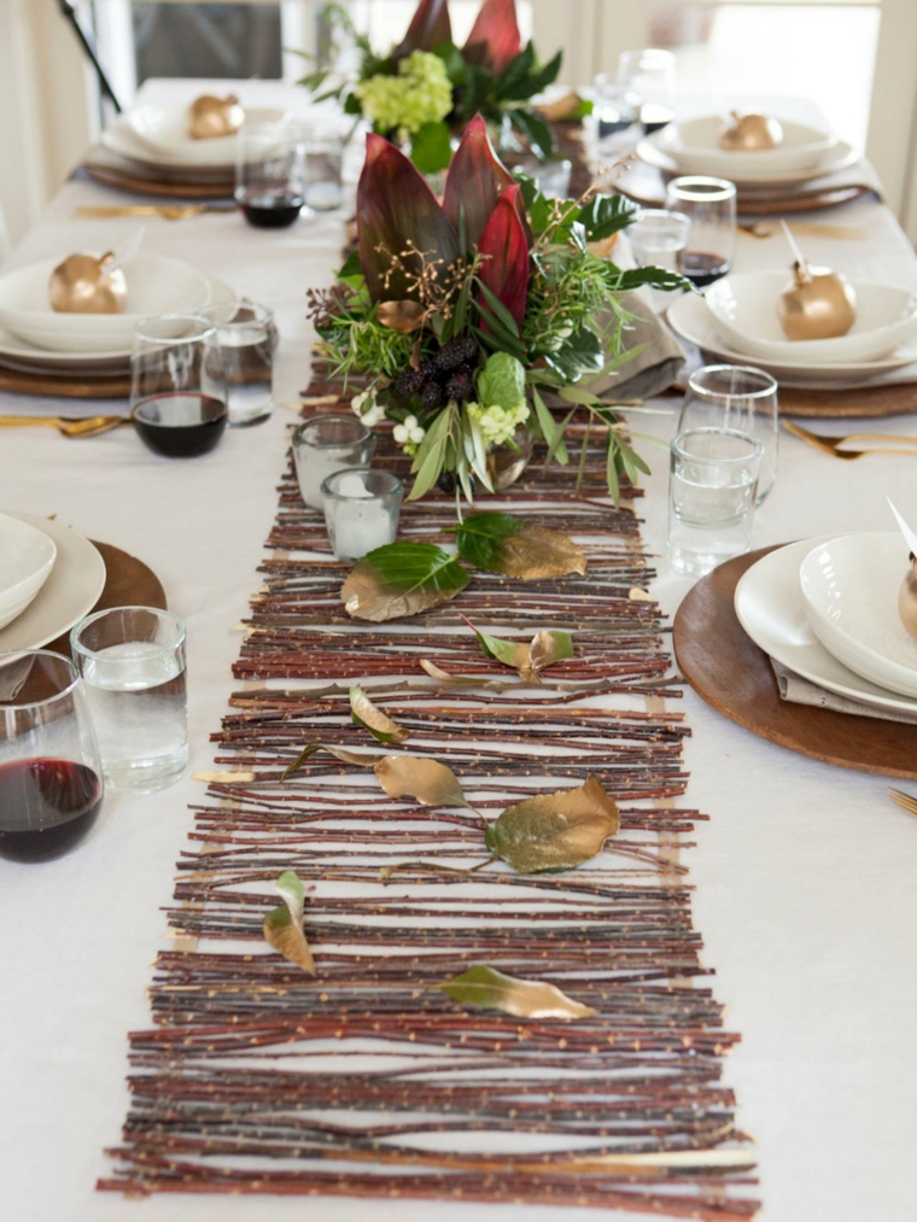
Query: depth check: the white dinner plate at (754,177) vs the clear drinking glass at (135,693), which is farther
Format: JSON
Result: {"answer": "white dinner plate"}
Query: Judging by the image, how wide do you think the twig table runner is? Measure in feet. Format: JSON
Result: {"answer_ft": 1.0}
Query: Width of the flower arrangement at (478,310) please. Measure in feet. Format: JSON
Result: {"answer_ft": 1.1}
Query: What size is the clear drinking glass at (135,693) along its longest edge? Measure in feet. Format: JSON
Result: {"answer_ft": 0.4}
